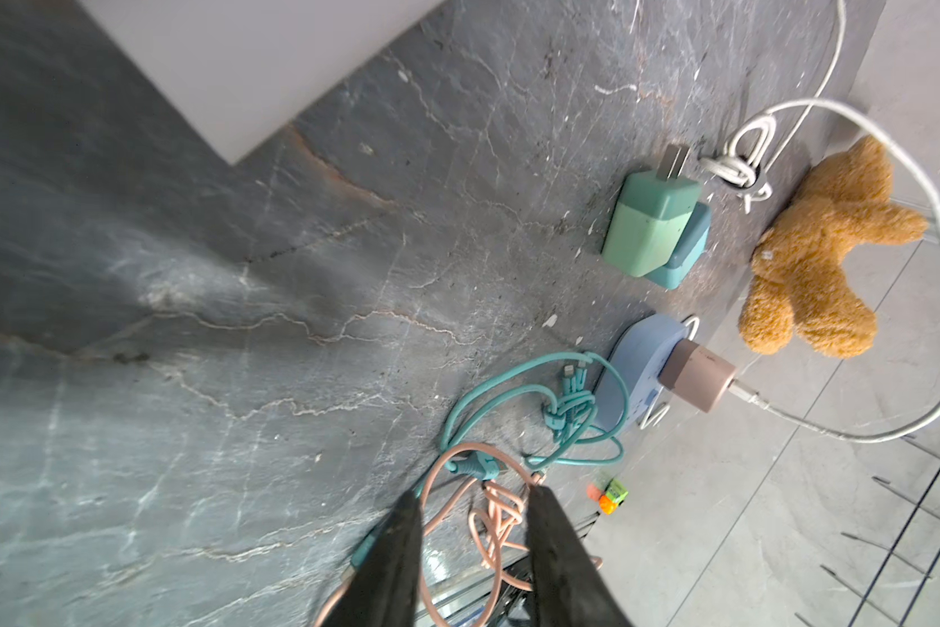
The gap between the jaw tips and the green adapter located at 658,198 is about 0.157 metres.
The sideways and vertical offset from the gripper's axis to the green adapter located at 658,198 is 0.089 metres right and 0.047 metres up.
